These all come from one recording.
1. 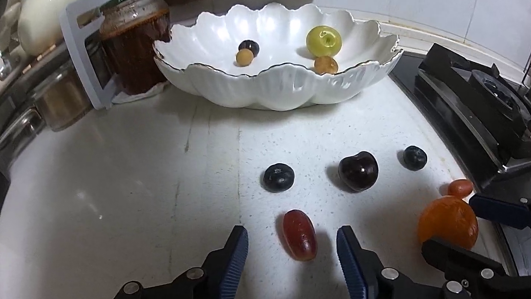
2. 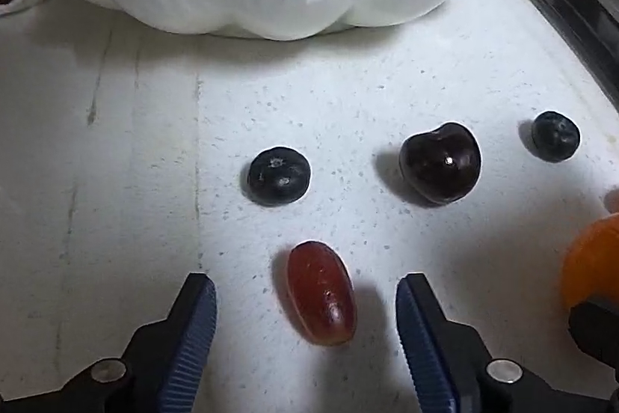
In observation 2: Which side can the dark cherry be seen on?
Right
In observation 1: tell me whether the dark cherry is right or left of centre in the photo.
Right
